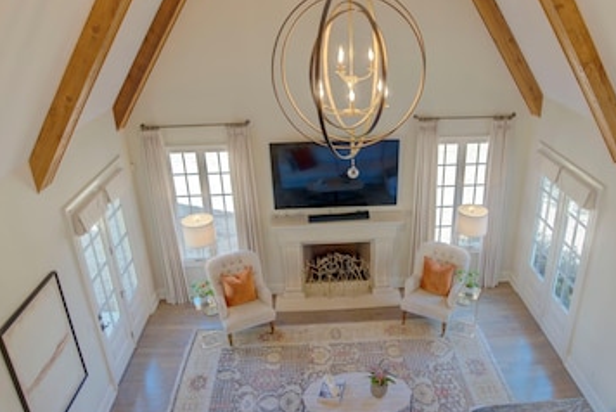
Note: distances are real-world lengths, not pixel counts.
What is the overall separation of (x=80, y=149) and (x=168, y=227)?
1754 mm

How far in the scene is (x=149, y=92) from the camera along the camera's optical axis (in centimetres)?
618

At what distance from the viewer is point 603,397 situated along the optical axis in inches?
195

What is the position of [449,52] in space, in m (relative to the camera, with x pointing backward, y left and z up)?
(-5.95, -1.61, 1.73)

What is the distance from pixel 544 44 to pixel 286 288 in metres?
4.18

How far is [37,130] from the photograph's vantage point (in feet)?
14.0

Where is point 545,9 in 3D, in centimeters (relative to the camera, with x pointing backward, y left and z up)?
(-399, -183, 151)

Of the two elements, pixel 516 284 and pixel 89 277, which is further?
pixel 516 284

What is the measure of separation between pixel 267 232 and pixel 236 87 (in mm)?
1858

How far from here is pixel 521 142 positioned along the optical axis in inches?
255

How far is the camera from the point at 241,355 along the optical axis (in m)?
6.11

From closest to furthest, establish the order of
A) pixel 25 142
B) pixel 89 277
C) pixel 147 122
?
pixel 25 142
pixel 89 277
pixel 147 122

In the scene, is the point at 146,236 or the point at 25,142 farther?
the point at 146,236

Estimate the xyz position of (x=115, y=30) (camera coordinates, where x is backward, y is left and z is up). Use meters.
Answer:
(-4.04, 1.38, 1.27)

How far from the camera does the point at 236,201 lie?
6601 mm

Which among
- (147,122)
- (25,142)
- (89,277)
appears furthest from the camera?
(147,122)

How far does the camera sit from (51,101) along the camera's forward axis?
13.8 ft

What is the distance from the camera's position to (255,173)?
6557mm

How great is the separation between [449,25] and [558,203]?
7.68 ft

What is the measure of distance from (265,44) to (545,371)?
4672mm

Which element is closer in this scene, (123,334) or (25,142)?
(25,142)

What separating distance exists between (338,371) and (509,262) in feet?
9.68

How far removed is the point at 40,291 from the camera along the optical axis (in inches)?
172
